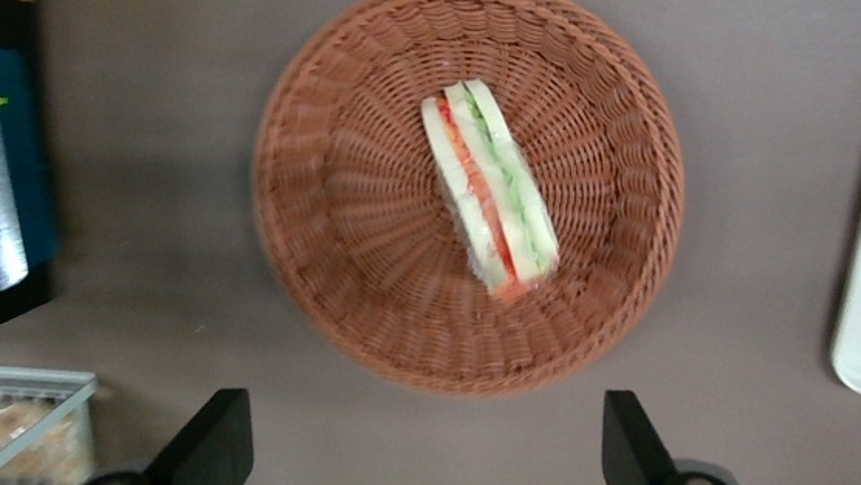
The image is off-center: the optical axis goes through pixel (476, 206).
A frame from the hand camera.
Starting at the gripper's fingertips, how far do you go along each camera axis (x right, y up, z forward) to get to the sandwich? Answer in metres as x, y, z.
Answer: (0.021, 0.062, 0.200)
